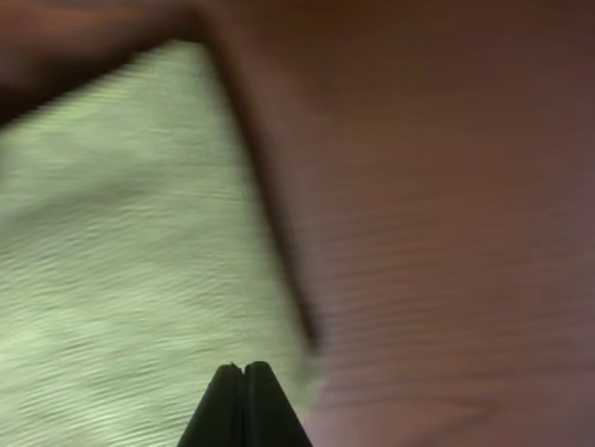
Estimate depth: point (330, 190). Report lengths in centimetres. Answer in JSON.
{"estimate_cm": 16.8}

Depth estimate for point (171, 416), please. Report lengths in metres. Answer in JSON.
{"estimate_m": 0.196}

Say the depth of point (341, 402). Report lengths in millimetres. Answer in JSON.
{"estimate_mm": 202}

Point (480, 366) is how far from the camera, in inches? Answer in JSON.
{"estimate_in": 7.9}

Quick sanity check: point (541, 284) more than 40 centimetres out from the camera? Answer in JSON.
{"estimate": false}

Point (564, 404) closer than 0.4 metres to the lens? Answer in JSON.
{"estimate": true}

